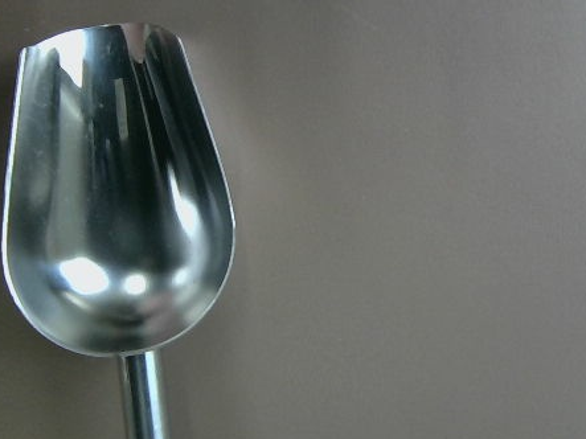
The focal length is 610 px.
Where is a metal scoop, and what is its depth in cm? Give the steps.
Location: (118, 206)
Edges: (3, 260), (232, 260)
Span in pixels = 232 − 3 = 229 px
True span ≈ 9.5 cm
Distance = focal length × true span / span in pixels = 610 × 9.5 / 229 = 25.3 cm
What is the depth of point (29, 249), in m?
0.26
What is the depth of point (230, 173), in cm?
29.7
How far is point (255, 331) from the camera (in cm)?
30.6
